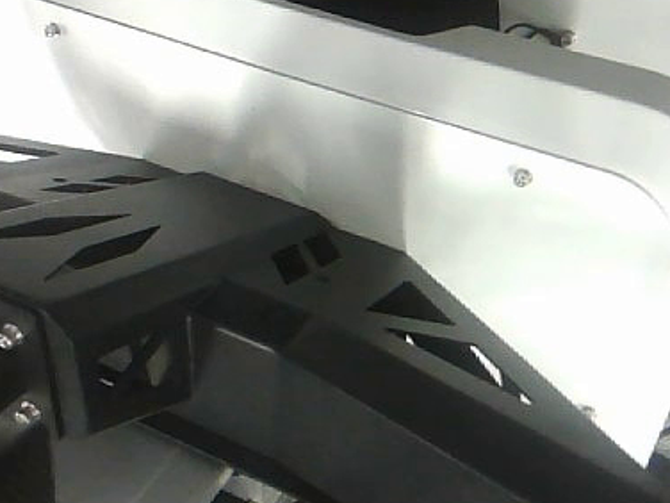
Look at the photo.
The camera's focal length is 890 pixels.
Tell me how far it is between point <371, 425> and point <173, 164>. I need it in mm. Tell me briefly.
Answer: Estimated: 257 millimetres.
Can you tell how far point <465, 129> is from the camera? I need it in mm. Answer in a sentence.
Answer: Its depth is about 434 millimetres.
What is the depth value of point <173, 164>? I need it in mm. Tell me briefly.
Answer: Roughly 538 millimetres from the viewpoint.
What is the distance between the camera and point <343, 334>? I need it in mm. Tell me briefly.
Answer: About 373 millimetres from the camera.
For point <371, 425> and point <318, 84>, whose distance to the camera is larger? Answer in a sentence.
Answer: Point <318, 84> lies farther out.
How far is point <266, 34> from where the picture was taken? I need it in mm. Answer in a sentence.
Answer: That's 470 millimetres.
